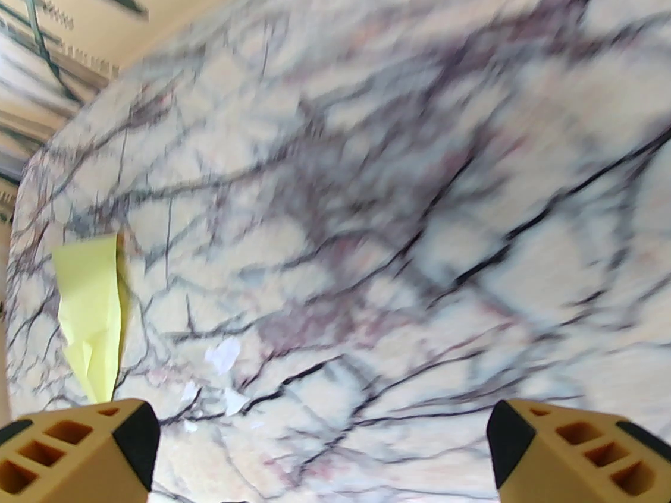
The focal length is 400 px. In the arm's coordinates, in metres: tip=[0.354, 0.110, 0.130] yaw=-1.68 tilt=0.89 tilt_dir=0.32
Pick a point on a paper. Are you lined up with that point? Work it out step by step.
Paper: pixel (85, 265)
Going straight down, the gripper lands at: (443, 356)
Gap right in the image ≈ -0.372 m
Gap up in the image ≈ 0.069 m
Image right, in the arm's axes = (cos(yaw), sin(yaw)) = (cos(-1.68), sin(-1.68)) = (-0.109, -0.994)
Image up, in the arm's axes = (-sin(yaw), cos(yaw)) = (0.994, -0.109)
Move = gap right × image right + gap up × image up = -0.372 × (-0.109, -0.994) + 0.069 × (0.994, -0.109) = (0.109, 0.362) m
Target = tip + move = (0.354, 0.110) + (0.109, 0.362) = (0.463, 0.472) m
Distance to move = √(0.109² + 0.362²) = 0.378 m
Lined up (within 0.02 m)? 0.378 ≥ 0.02, so no
